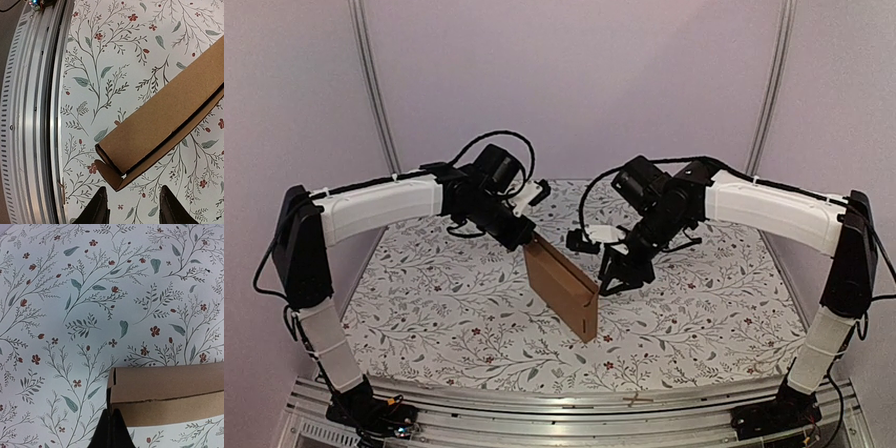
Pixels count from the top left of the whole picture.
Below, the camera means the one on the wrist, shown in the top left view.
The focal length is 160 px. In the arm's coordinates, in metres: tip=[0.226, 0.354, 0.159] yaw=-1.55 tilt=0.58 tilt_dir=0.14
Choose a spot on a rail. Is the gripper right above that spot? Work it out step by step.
Rail: at (33, 117)
Where the gripper would land: (140, 158)
Offset right in the image ≈ -0.202 m
Offset up in the image ≈ 0.069 m
Image right, in the arm's axes = (cos(yaw), sin(yaw)) = (cos(-1.55), sin(-1.55)) = (0.021, -1.000)
Image up, in the arm's axes = (-sin(yaw), cos(yaw)) = (1.000, 0.021)
Move = offset right * image right + offset up * image up = -0.202 * (0.021, -1.000) + 0.069 * (1.000, 0.021) = (0.065, 0.203) m
Target = tip + move = (0.226, 0.354) + (0.065, 0.203) = (0.291, 0.557) m
Length of the move = sqrt(0.065^2 + 0.203^2) = 0.213 m
Lined up (within 0.02 m)? 0.213 >= 0.02, so no
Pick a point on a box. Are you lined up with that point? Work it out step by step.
Box: at (182, 98)
Where the gripper would land: (140, 158)
Offset right in the image ≈ 0.036 m
Offset up in the image ≈ 0.063 m
Image right, in the arm's axes = (cos(yaw), sin(yaw)) = (cos(-1.55), sin(-1.55)) = (0.021, -1.000)
Image up, in the arm's axes = (-sin(yaw), cos(yaw)) = (1.000, 0.021)
Move = offset right * image right + offset up * image up = 0.036 * (0.021, -1.000) + 0.063 * (1.000, 0.021) = (0.064, -0.035) m
Target = tip + move = (0.226, 0.354) + (0.064, -0.035) = (0.290, 0.319) m
Length of the move = sqrt(0.064^2 + (-0.035)^2) = 0.073 m
Lined up (within 0.02 m)? 0.073 >= 0.02, so no
